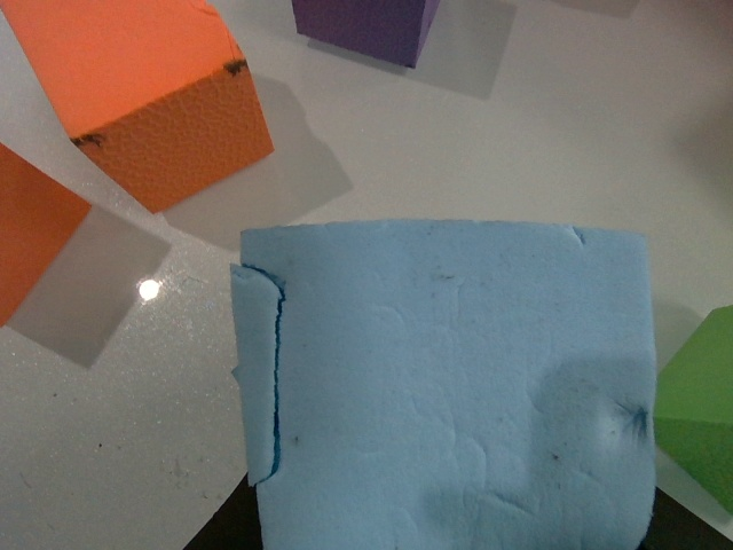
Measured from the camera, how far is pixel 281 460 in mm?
62

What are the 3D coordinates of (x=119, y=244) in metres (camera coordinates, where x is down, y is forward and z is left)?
(-0.016, 0.194, 0.105)

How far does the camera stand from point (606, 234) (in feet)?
0.218

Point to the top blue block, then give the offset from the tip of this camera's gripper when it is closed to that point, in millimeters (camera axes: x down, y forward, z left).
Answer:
[458, 378], offset (-8, -40, -4)

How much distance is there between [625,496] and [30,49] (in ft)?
0.626

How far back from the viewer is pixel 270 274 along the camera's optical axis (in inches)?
2.54

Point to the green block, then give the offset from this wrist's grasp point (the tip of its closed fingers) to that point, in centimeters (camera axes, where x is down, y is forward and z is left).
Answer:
[702, 400], offset (1.8, 4.7, -10.1)

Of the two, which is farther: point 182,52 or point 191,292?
point 191,292

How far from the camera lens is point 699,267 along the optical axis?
0.201m

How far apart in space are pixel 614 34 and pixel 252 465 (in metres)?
0.266

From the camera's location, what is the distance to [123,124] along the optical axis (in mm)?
140

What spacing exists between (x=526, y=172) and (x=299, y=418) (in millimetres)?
182

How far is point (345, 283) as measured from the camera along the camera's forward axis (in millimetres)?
64

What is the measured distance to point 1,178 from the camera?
14.9 centimetres

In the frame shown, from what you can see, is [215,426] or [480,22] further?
[480,22]

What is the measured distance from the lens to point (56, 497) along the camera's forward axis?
17.1 centimetres

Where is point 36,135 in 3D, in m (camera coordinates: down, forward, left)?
(-0.066, 0.204, 0.149)

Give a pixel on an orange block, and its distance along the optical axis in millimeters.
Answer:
(160, 102), 141 millimeters

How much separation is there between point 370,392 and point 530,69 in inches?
8.50

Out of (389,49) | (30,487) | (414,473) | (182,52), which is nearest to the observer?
(414,473)
